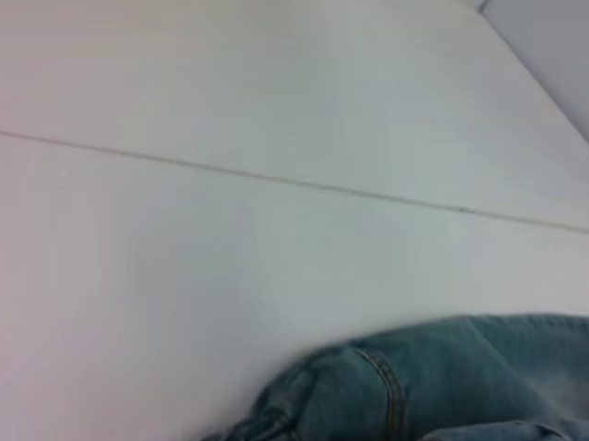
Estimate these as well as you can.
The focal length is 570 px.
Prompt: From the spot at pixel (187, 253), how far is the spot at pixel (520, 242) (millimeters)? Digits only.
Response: 373

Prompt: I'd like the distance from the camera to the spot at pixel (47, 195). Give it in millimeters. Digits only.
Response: 307

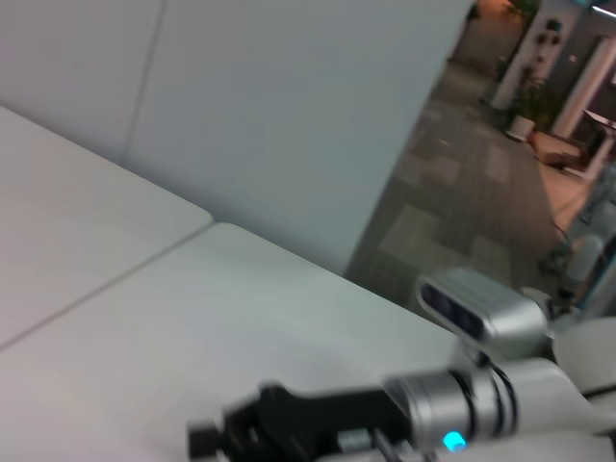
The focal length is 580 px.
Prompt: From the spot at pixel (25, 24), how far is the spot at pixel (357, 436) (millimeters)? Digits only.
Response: 800

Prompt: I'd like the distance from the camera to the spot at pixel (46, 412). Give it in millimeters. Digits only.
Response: 455

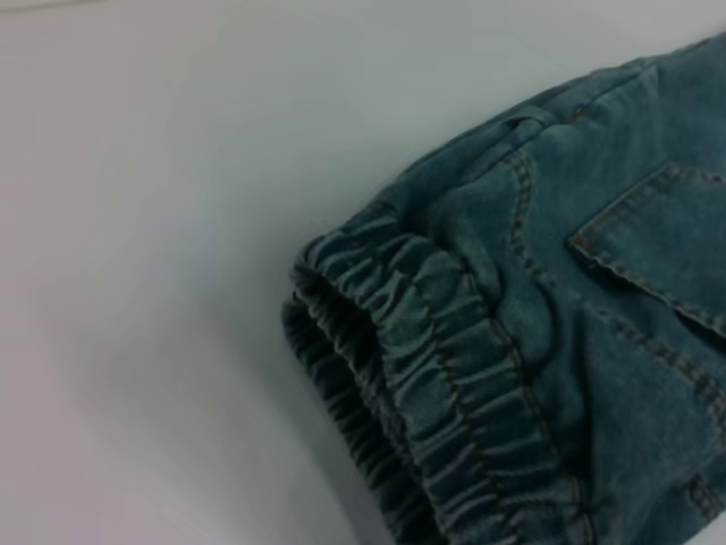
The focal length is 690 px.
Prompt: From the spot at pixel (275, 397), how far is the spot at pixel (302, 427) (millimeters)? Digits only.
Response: 14

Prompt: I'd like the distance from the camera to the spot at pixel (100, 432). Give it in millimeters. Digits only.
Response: 215

